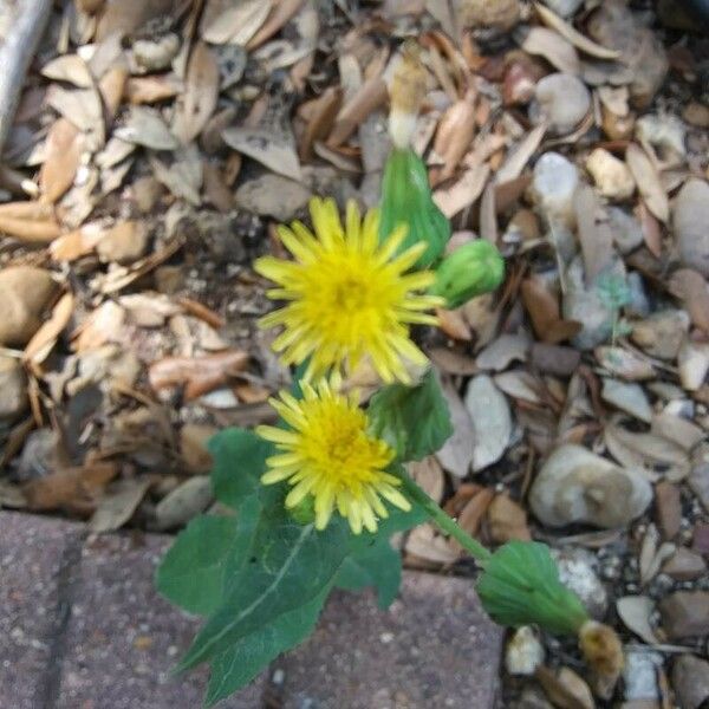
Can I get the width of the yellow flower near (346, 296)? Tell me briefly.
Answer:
Width-wise, the yellow flower near (346, 296) comes in at 0.029 m.
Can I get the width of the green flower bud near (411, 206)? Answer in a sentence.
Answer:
Width-wise, the green flower bud near (411, 206) comes in at 0.009 m.
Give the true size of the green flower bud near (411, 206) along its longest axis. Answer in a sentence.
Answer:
Judging from the image, the green flower bud near (411, 206) is about 0.020 m long.
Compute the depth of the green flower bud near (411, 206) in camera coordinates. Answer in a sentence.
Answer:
The green flower bud near (411, 206) appears at a camera distance of 0.282 m.
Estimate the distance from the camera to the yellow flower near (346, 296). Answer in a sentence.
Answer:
Along the camera's viewing axis, the yellow flower near (346, 296) is 0.266 m out.
